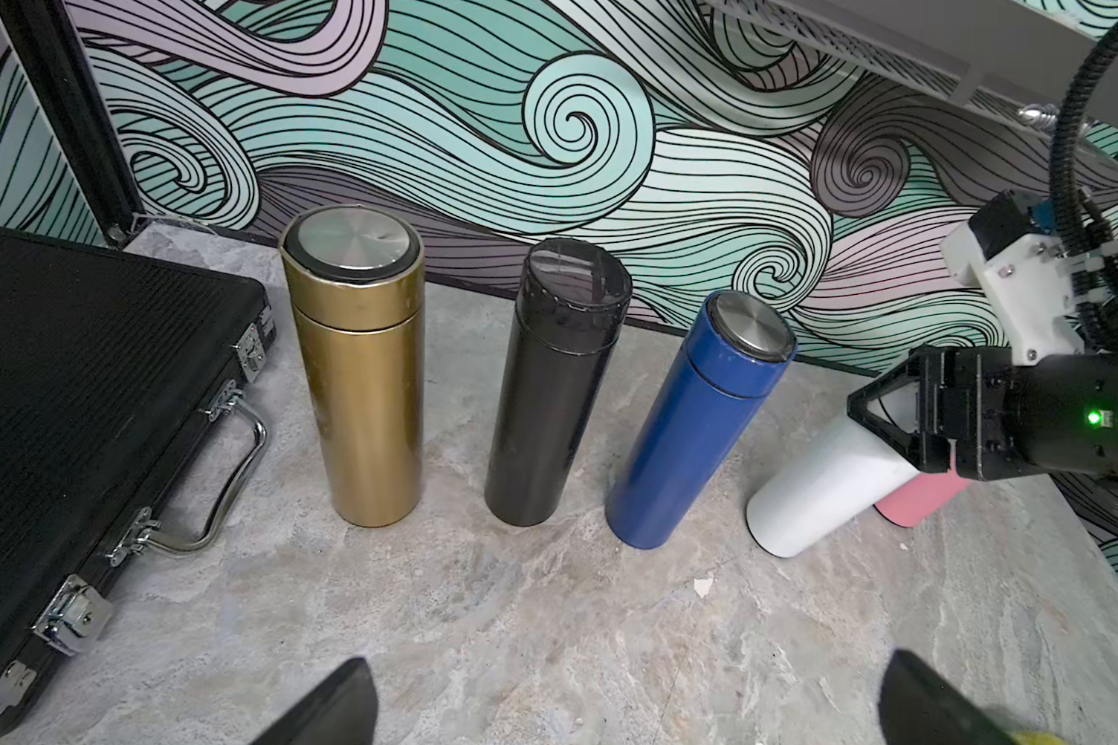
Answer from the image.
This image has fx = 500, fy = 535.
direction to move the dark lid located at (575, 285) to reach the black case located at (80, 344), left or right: left
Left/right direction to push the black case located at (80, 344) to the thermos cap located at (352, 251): right.
